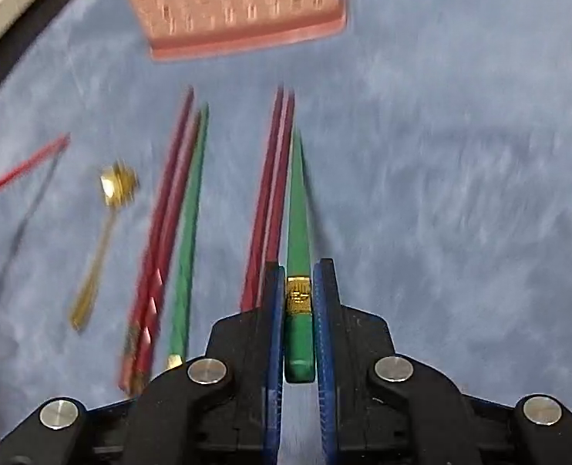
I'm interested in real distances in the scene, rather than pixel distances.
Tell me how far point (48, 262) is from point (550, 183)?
1.080 ft

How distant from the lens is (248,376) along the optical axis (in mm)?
80

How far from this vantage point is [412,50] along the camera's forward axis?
1.120 feet

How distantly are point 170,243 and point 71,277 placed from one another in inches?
2.96

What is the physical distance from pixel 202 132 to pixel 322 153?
0.093 metres

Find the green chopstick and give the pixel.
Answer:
(297, 228)

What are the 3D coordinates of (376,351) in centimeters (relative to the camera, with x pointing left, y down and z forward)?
(-1.6, 2.2, 8.6)

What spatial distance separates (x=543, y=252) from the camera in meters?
0.229

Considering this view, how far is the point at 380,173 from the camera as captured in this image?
28.5cm

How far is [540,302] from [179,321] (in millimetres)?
189

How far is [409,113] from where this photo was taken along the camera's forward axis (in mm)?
306

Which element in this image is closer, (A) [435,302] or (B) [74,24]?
(A) [435,302]

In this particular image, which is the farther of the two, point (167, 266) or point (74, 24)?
point (74, 24)

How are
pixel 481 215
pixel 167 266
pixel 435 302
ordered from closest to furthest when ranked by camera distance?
pixel 435 302 → pixel 481 215 → pixel 167 266

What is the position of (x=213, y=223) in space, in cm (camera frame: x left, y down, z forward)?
(4.5, -0.5, 29.3)

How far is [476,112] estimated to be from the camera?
0.293 meters

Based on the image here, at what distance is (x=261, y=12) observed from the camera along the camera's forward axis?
0.366 metres

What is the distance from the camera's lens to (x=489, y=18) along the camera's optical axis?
344 millimetres
